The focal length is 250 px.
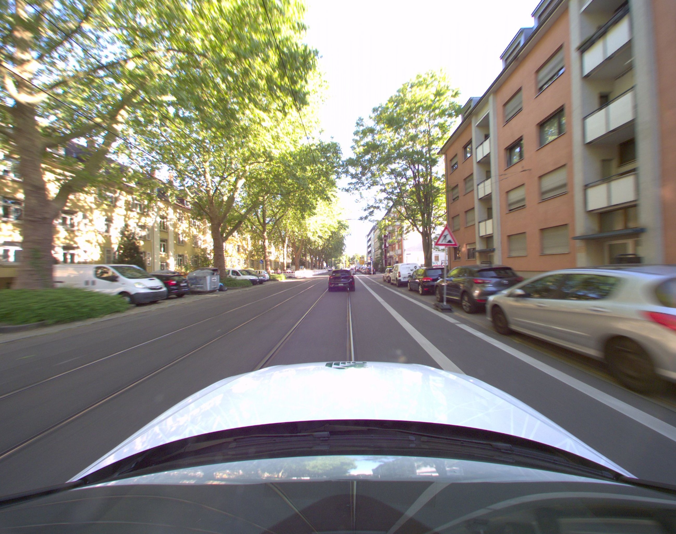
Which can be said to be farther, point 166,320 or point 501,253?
point 501,253

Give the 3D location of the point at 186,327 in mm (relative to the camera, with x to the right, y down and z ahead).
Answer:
(-4274, 1687, 6927)

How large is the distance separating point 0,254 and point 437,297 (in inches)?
1063

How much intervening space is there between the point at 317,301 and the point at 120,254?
869 inches

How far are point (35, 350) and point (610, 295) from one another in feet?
34.0

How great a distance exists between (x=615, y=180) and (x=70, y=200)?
21.4 metres

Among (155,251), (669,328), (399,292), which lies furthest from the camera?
(155,251)

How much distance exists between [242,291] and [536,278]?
61.0 feet

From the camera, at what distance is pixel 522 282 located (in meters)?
5.10

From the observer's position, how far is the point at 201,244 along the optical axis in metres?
39.6

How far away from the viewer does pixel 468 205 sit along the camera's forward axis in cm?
2196

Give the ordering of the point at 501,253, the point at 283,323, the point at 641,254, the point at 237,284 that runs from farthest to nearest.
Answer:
the point at 237,284 → the point at 501,253 → the point at 641,254 → the point at 283,323

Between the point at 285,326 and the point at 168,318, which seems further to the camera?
the point at 168,318

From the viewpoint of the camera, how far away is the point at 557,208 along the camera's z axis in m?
12.7

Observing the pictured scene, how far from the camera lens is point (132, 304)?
11127 millimetres

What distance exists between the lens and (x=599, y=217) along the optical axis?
11005 millimetres

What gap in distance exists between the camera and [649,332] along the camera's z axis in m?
2.89

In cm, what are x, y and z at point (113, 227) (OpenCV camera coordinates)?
(-2249, -371, 2481)

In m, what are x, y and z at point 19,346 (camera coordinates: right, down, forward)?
(-7.42, 1.83, 5.81)

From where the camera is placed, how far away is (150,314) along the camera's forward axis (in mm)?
9556

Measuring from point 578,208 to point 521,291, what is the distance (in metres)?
9.96

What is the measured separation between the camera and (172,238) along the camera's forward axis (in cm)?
3264

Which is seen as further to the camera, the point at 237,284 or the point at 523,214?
the point at 237,284
